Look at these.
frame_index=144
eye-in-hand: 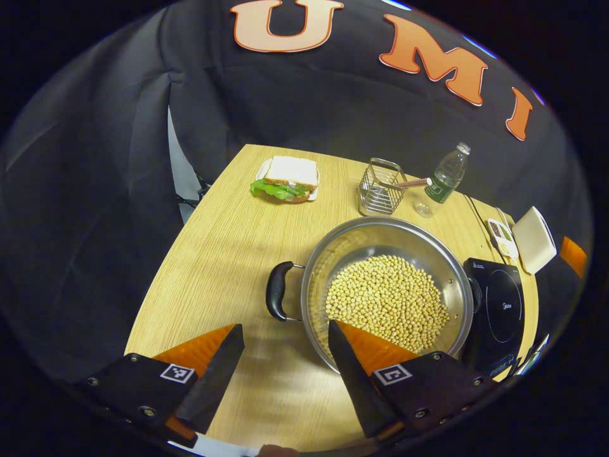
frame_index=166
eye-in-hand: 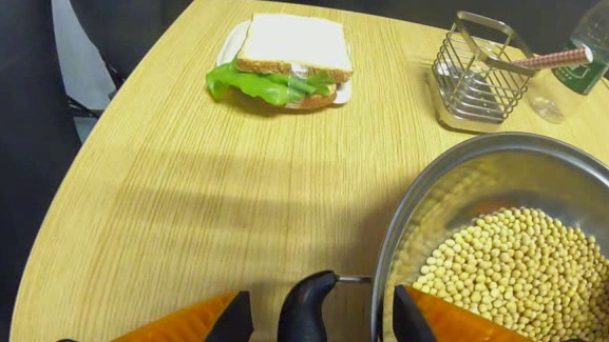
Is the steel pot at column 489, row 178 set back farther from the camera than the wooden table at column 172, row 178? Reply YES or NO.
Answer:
NO
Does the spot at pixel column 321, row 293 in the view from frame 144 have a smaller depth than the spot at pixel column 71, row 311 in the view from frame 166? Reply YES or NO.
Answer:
NO
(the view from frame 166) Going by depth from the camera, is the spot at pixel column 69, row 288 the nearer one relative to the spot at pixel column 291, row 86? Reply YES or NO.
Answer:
YES
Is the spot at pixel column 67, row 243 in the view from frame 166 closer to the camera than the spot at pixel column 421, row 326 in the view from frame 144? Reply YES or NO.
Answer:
YES
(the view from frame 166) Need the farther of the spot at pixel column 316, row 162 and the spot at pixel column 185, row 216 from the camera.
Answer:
the spot at pixel column 316, row 162
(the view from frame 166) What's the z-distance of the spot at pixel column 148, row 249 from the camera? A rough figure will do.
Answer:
237 millimetres
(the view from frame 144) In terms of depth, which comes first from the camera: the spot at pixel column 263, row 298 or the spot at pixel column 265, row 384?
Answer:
the spot at pixel column 265, row 384
